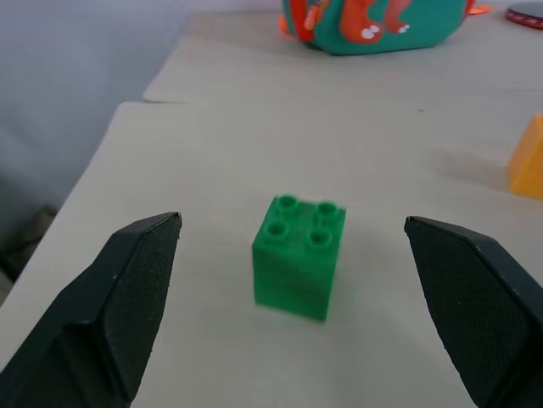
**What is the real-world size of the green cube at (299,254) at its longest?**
1.9 in.

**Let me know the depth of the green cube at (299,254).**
5.0 in.

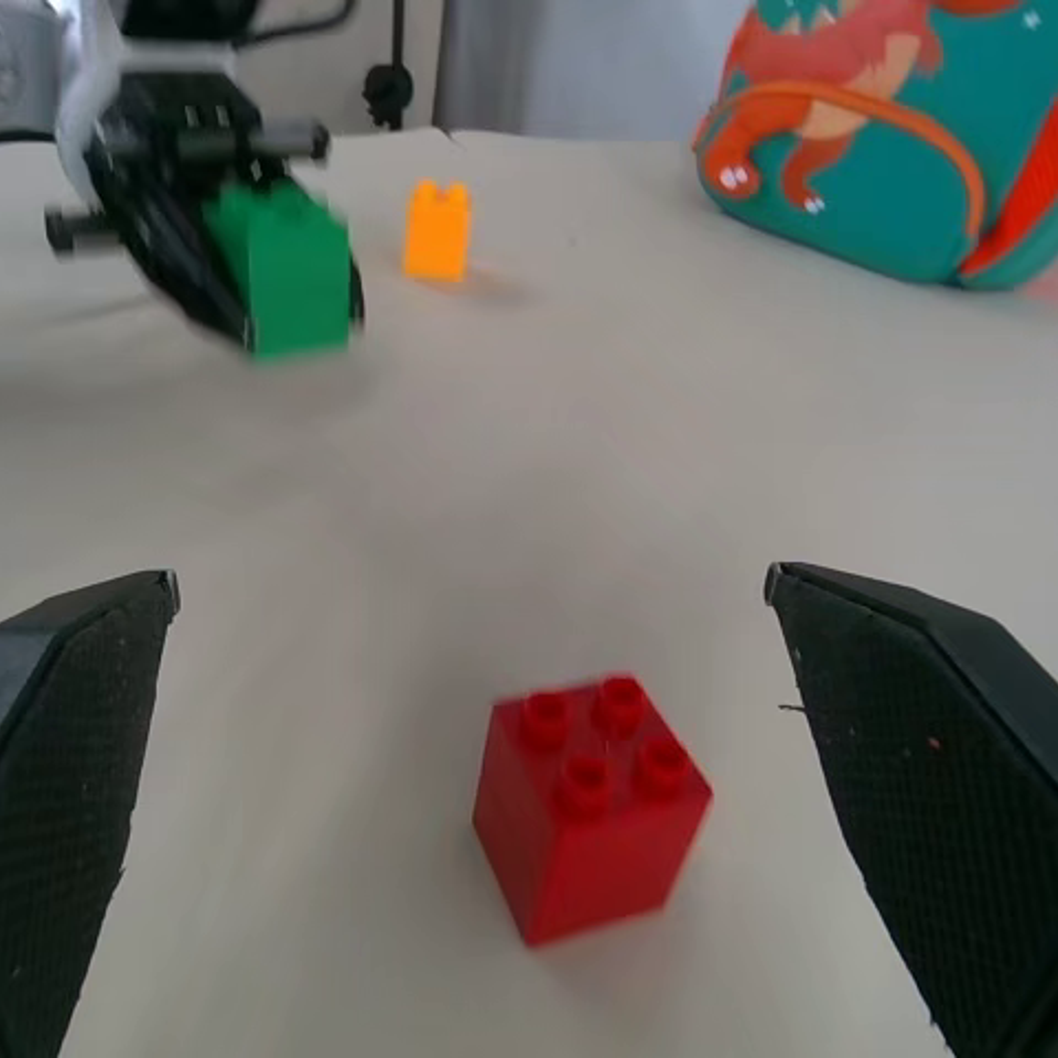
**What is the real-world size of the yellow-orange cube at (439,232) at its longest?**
1.9 in.

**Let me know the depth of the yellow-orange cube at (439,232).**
17.4 in.

